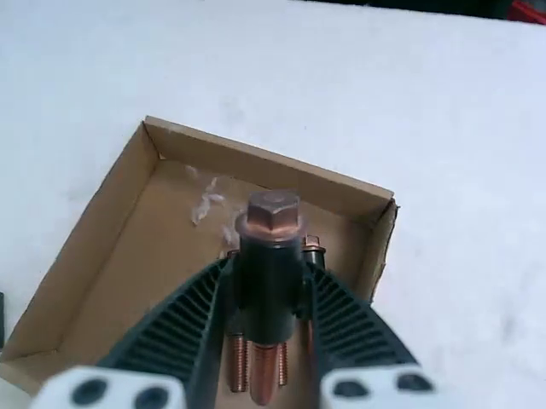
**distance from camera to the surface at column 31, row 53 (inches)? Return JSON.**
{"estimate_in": 13.0}

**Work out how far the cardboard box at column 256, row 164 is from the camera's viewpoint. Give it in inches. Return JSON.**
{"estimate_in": 9.2}

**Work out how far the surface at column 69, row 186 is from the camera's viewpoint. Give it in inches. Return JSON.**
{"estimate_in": 10.8}

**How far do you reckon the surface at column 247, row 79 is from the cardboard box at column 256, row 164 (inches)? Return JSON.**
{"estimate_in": 4.2}

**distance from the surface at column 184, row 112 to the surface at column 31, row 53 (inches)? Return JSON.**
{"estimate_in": 6.1}

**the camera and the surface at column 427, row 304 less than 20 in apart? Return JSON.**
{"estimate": true}

